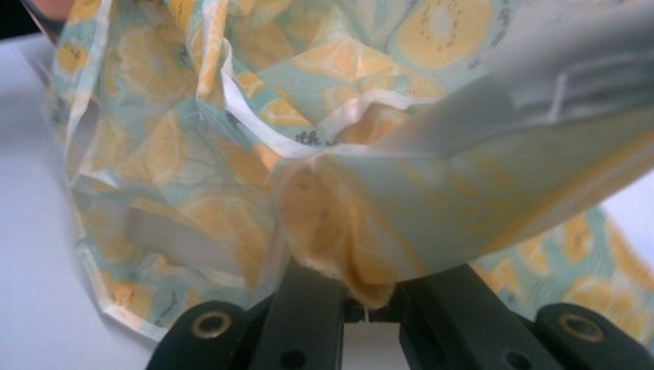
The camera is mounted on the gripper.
**Which one is less deep in the scene, pixel (418, 232) or pixel (16, 250)?**
pixel (418, 232)

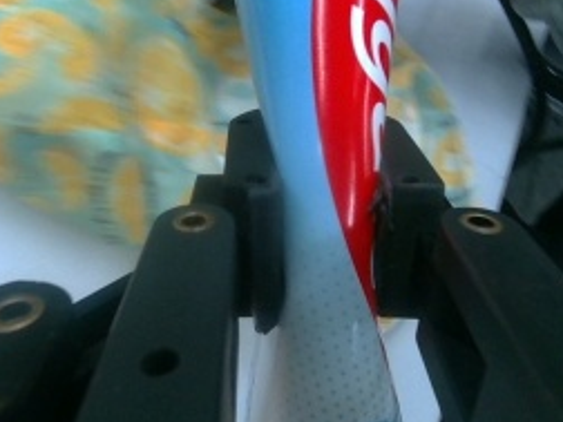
**Which one is less deep in the scene, pixel (494, 61) or pixel (193, 246)?**
pixel (193, 246)

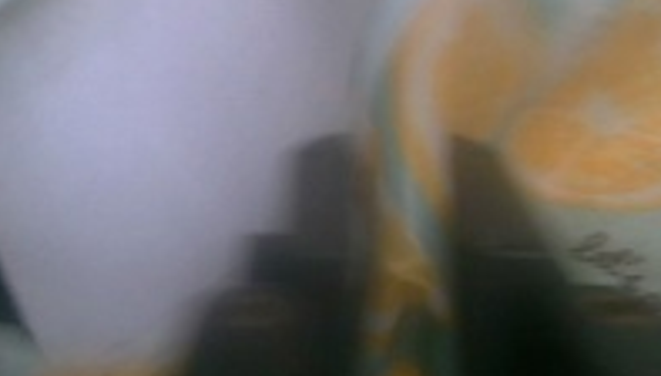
**Which one is less deep in the scene, pixel (340, 55) or pixel (518, 283)?**
pixel (518, 283)

